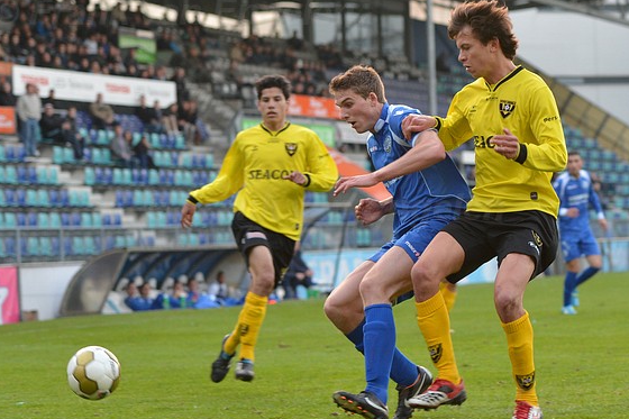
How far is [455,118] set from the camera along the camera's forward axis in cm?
631

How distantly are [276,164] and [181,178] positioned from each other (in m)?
16.2

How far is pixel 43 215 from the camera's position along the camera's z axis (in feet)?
69.8

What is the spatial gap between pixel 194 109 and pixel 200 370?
18619 millimetres

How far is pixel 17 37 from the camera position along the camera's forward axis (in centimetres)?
2435

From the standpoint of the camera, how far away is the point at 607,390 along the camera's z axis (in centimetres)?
734

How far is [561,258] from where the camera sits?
29.1m

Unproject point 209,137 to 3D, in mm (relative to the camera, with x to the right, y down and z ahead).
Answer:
(-2651, -1815, 28889)

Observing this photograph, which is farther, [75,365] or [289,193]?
[289,193]

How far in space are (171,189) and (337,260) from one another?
4521 mm

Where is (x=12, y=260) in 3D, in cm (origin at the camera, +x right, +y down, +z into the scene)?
(-476, 80, 1809)

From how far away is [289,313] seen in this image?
16899mm

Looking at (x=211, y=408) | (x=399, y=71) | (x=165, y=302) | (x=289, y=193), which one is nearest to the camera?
(x=211, y=408)

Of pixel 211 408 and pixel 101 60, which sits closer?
pixel 211 408

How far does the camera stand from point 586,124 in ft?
151

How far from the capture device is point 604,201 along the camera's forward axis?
3508 cm

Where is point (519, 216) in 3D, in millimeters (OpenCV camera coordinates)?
(1069, 35, 5949)

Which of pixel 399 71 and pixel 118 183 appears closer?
pixel 118 183

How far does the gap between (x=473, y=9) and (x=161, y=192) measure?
1869cm

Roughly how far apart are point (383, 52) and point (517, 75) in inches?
1352

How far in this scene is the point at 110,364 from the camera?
22.1 feet

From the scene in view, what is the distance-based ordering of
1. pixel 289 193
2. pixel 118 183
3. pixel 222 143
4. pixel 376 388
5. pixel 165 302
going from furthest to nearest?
pixel 222 143
pixel 118 183
pixel 165 302
pixel 289 193
pixel 376 388

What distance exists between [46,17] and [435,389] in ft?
74.3
